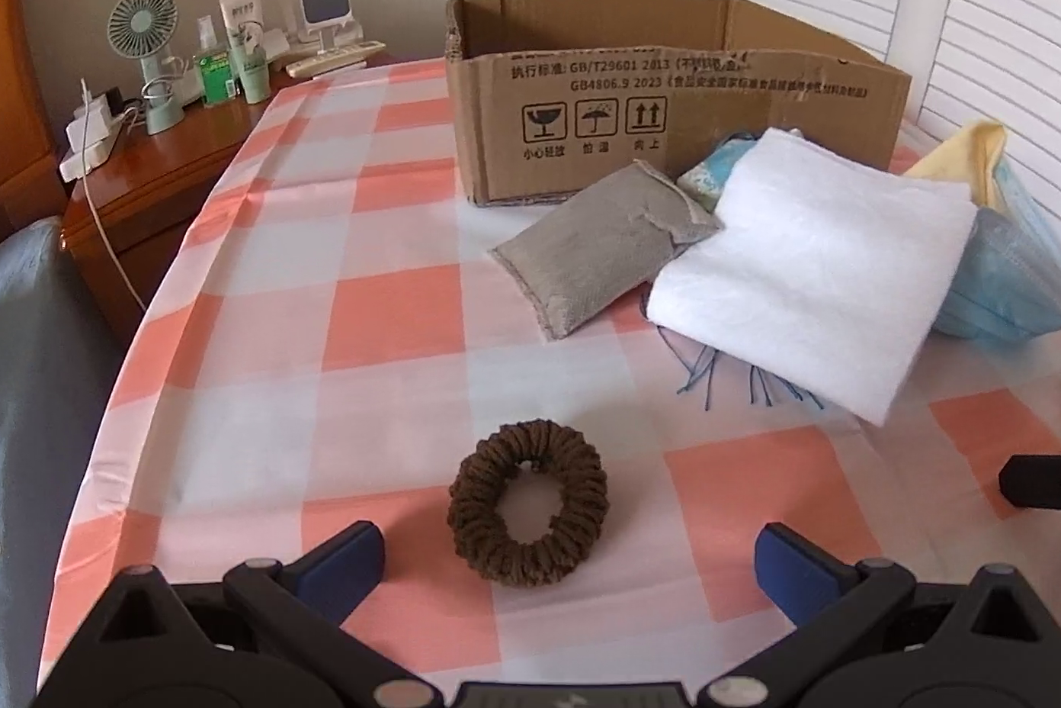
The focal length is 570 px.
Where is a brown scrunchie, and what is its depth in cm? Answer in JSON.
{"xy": [553, 450], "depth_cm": 15.8}
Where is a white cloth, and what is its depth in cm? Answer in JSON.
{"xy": [825, 278], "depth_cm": 17.9}
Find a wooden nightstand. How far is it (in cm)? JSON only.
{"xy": [155, 181], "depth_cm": 45.2}
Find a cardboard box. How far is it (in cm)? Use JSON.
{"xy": [566, 85], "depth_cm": 22.8}
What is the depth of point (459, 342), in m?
0.209
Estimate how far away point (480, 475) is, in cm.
15.2
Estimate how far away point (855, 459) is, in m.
0.170
